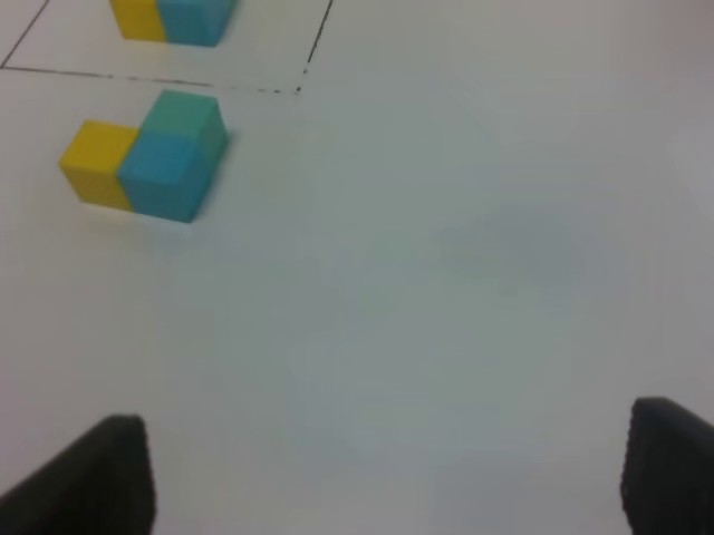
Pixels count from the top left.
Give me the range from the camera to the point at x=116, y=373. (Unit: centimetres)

around 36.9 centimetres

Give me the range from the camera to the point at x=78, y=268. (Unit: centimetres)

around 41.0 centimetres

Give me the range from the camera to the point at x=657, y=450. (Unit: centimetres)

around 10.7 centimetres

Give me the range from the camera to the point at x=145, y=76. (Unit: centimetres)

around 51.2 centimetres

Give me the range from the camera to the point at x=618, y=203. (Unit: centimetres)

around 43.1 centimetres

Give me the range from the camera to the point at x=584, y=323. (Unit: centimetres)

around 38.1 centimetres

